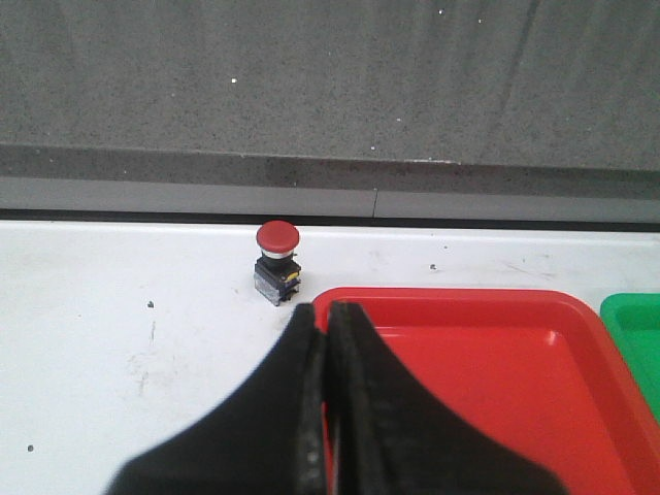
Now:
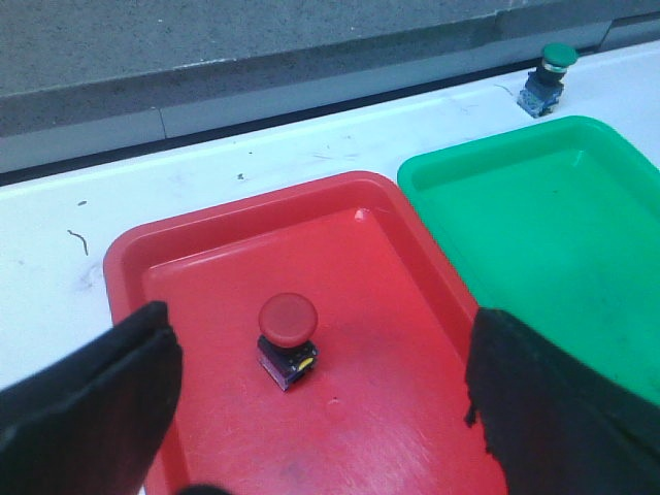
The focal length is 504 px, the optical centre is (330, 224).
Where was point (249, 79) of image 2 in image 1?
[465, 183]
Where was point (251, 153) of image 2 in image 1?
[446, 247]
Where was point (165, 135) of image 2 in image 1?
[373, 214]
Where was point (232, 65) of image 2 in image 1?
[455, 168]
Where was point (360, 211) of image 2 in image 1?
[552, 333]
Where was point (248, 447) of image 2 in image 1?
out of view
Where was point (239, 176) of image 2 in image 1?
[432, 266]
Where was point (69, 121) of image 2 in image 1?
[306, 185]
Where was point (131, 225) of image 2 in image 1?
[330, 285]
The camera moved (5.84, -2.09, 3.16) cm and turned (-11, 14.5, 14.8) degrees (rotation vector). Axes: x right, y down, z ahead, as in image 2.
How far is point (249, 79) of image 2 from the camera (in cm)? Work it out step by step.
In image 1: (465, 183)
Lens distortion: small
Corrected for the turn = (465, 183) rotated by (11, -14.5, -14.8) degrees = (310, 69)
Shift in x = 310 - 249 = 61 px
Pixels from centre = 310 - 330 = -20 px
Depth = (focal length * move right - pixels from centre * move ahead) / shift = (504 * 5.84 - (-20) * 3.16) / 61 = (2943.36 - (-63.2)) / 61 = 3006.56 / 61 = 49.3 cm
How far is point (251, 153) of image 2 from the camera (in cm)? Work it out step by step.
In image 1: (446, 247)
Lens distortion: small
Corrected for the turn = (446, 247) rotated by (11, -14.5, -14.8) degrees = (308, 137)
Shift in x = 308 - 251 = 57 px
Pixels from centre = 308 - 330 = -22 px
Depth = (focal length * move right - pixels from centre * move ahead) / shift = (504 * 5.84 - (-22) * 3.16) / 57 = (2943.36 - (-69.52)) / 57 = 3012.88 / 57 = 52.9 cm
